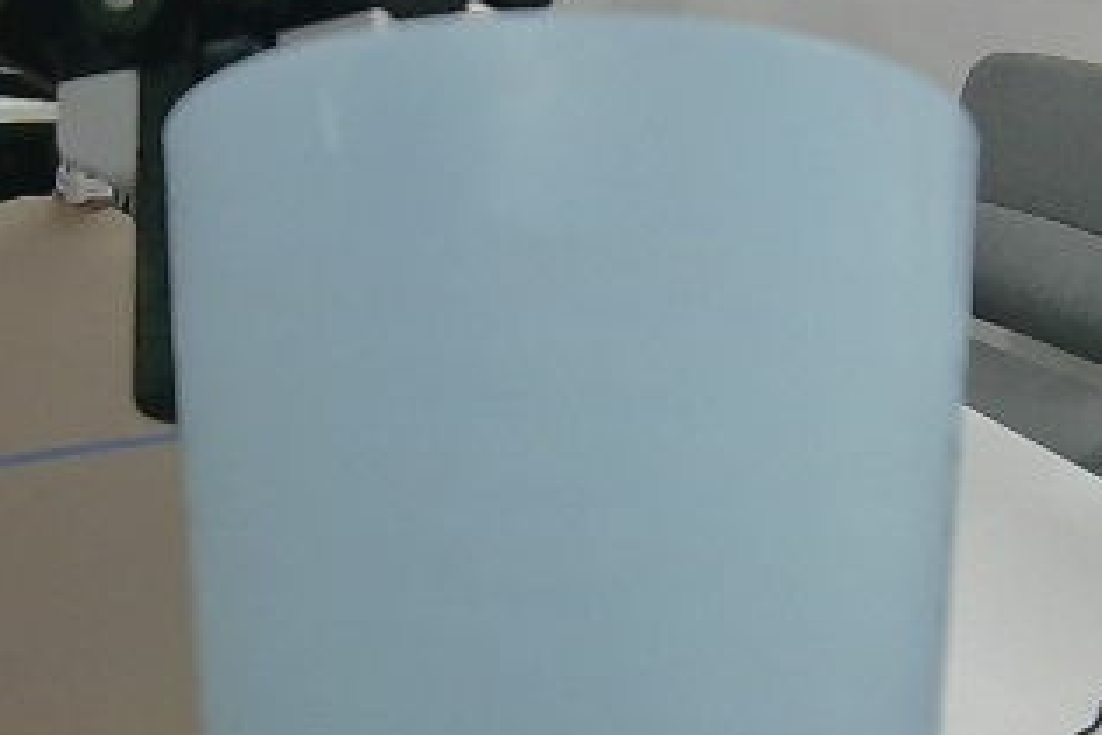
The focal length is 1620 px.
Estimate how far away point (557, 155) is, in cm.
12.3
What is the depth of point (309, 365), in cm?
13.0
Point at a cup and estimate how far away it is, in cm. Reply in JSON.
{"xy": [571, 309], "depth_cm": 12.3}
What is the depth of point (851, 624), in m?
0.131
